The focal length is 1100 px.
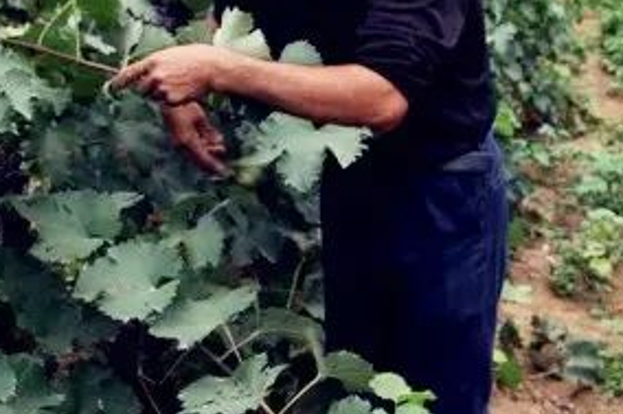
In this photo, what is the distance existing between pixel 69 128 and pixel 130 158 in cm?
17

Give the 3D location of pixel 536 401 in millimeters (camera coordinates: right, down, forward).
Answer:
(781, 679, 3889)

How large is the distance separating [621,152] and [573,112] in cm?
67

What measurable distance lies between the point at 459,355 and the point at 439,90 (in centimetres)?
65

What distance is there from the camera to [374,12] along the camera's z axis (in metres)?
2.17

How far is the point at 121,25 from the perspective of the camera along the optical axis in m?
2.33

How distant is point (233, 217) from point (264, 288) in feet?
1.70

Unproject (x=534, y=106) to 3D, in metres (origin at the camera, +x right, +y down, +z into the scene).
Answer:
(1.23, -0.56, 6.12)

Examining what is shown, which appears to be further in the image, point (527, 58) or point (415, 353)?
point (527, 58)

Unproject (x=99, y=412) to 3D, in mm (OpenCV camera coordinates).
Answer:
(-416, 405, 2150)

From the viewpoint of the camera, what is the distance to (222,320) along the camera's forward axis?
203 cm

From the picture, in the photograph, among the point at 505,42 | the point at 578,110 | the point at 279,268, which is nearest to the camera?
the point at 279,268

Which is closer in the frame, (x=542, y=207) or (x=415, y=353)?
(x=415, y=353)

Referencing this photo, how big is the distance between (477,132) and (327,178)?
396 millimetres

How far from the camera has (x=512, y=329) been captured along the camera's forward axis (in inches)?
162

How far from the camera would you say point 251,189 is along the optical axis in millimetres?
2664

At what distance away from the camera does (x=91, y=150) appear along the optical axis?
2352mm

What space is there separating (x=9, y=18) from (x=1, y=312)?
83 cm

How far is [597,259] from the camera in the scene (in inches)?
188

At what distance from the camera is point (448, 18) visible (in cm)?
219

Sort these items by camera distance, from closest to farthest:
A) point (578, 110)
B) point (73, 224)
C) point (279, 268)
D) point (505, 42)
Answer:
1. point (73, 224)
2. point (279, 268)
3. point (505, 42)
4. point (578, 110)

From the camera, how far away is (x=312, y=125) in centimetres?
212
